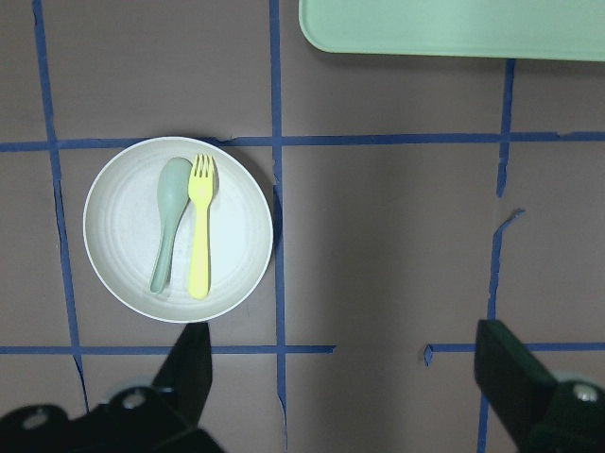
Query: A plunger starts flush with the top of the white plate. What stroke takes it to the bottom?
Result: ~21 millimetres
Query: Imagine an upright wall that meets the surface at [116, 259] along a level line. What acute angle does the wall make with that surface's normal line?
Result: ~30 degrees
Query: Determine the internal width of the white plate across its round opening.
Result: ~192 millimetres
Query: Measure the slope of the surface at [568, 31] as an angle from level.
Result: ~1 degree
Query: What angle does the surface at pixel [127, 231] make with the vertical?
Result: ~82 degrees
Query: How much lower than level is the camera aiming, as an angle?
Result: ~78 degrees
